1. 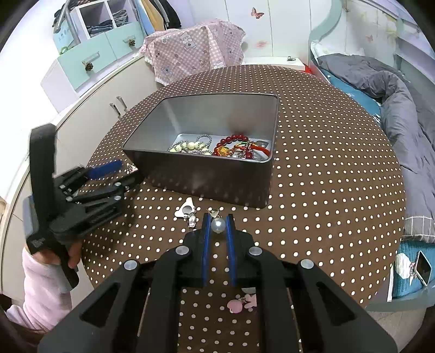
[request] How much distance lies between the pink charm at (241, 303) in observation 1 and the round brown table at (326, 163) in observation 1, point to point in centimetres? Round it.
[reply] The actual distance between the pink charm at (241, 303) in observation 1 and the round brown table at (326, 163) in observation 1 is close to 17 centimetres.
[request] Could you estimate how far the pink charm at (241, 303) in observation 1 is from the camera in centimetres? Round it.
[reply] The pink charm at (241, 303) in observation 1 has a depth from the camera of 10 centimetres.
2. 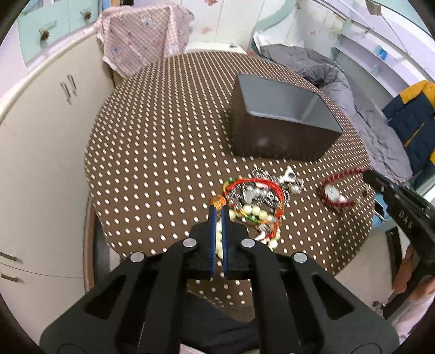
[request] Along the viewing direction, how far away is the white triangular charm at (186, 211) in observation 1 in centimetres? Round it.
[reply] The white triangular charm at (186, 211) in observation 1 is at a depth of 16 centimetres.
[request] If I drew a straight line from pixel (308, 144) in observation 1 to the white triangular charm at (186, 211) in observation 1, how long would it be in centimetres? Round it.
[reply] The white triangular charm at (186, 211) in observation 1 lies at a distance from pixel (308, 144) in observation 1 of about 16 centimetres.
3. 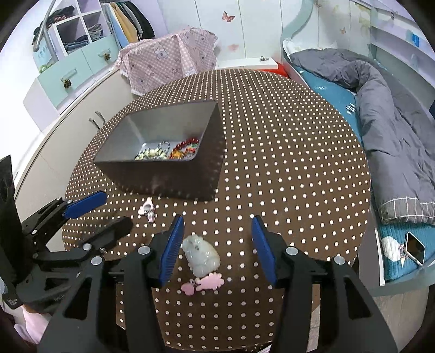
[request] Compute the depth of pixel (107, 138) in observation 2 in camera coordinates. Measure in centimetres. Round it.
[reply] Pixel (107, 138) in observation 2 sits 20 centimetres from the camera.
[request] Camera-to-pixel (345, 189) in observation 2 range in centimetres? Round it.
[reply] From where the picture was taken, pixel (345, 189) in observation 2 is about 21 centimetres away.
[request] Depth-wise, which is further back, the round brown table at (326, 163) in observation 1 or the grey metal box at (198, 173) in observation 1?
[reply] Comparing the round brown table at (326, 163) in observation 1 with the grey metal box at (198, 173) in observation 1, the object at greater depth is the round brown table.
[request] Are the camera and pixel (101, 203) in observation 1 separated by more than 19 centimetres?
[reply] No
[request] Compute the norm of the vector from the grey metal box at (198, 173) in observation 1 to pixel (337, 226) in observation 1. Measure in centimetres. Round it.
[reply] The actual distance between the grey metal box at (198, 173) in observation 1 and pixel (337, 226) in observation 1 is close to 14 centimetres.
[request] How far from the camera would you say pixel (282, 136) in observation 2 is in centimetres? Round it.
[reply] Along the camera's viewing axis, pixel (282, 136) in observation 2 is 17 centimetres out.
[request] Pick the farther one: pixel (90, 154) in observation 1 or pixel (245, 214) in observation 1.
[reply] In terms of distance to the camera, between pixel (90, 154) in observation 1 and pixel (245, 214) in observation 1 the larger belongs to pixel (90, 154) in observation 1.
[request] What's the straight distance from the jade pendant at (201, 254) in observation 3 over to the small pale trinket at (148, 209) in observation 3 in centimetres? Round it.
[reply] The straight-line distance between the jade pendant at (201, 254) in observation 3 and the small pale trinket at (148, 209) in observation 3 is 8 centimetres.
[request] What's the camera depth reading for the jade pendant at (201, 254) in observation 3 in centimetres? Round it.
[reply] Measured from the camera, the jade pendant at (201, 254) in observation 3 is 14 centimetres away.
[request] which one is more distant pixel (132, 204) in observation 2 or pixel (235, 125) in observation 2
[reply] As for pixel (132, 204) in observation 2 and pixel (235, 125) in observation 2, the farther away is pixel (235, 125) in observation 2.
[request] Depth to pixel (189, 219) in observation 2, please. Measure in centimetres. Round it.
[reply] Seen from the camera, pixel (189, 219) in observation 2 lies at a depth of 16 centimetres.
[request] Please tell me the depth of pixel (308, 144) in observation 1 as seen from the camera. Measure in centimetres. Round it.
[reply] The camera is separated from pixel (308, 144) in observation 1 by 19 centimetres.
